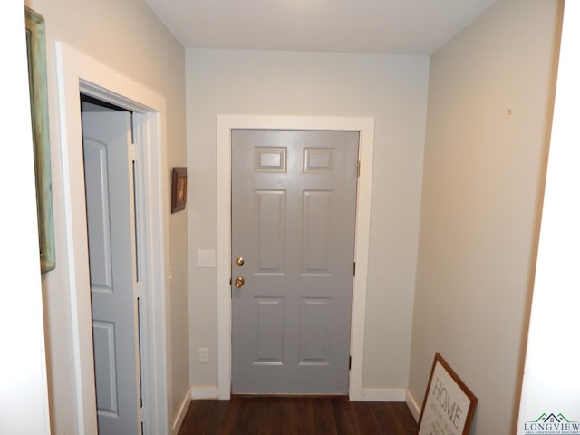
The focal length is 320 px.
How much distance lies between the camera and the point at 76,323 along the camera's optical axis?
40.8 inches

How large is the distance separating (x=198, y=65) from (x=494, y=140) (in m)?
1.78

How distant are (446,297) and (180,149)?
1840 millimetres

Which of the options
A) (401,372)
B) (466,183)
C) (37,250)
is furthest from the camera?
(401,372)

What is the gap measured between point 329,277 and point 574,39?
1.92 metres

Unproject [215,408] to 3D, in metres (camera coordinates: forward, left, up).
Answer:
(2.30, 0.53, -1.35)

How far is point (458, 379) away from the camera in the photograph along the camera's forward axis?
1.68m

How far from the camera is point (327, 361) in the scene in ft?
7.94

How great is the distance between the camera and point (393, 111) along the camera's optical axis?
2188 mm

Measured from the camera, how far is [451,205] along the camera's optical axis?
71.7 inches

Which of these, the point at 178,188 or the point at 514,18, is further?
the point at 178,188

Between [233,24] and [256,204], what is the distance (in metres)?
1.08

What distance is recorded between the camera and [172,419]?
2.00 meters

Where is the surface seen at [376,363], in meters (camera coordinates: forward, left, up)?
(2.39, -0.64, -1.08)

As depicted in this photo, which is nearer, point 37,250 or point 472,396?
point 37,250

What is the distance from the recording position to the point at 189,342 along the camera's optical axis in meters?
2.35

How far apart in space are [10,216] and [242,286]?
186 cm

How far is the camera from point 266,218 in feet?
7.47

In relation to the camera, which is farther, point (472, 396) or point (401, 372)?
point (401, 372)

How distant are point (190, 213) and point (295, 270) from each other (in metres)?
0.84

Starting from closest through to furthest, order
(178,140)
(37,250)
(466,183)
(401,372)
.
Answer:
(37,250) → (466,183) → (178,140) → (401,372)

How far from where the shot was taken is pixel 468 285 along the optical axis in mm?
1621

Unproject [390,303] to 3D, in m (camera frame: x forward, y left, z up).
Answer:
(2.34, -0.72, -0.62)
